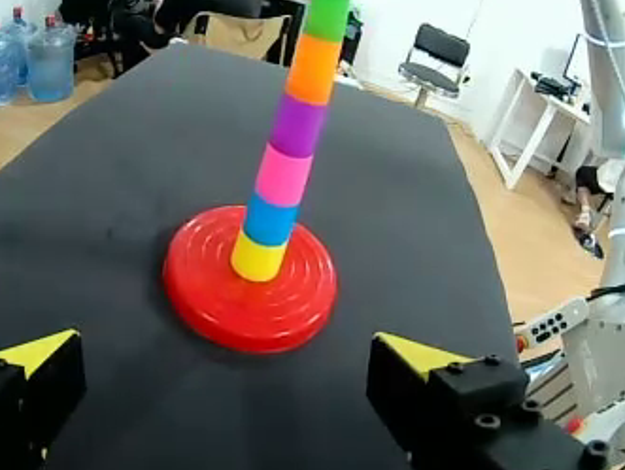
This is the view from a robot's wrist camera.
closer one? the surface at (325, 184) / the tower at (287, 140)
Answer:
tower at (287, 140)
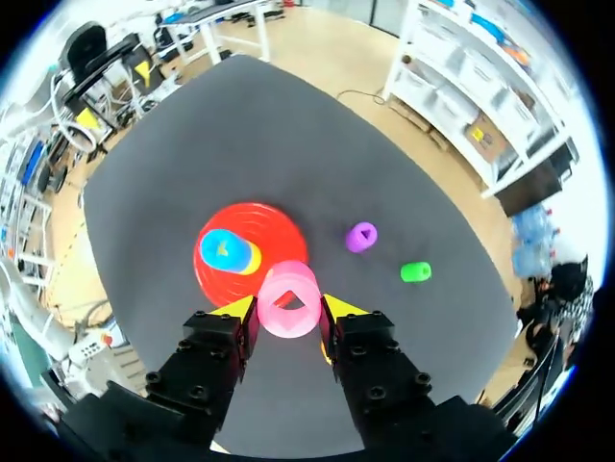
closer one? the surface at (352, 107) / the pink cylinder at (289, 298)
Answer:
pink cylinder at (289, 298)
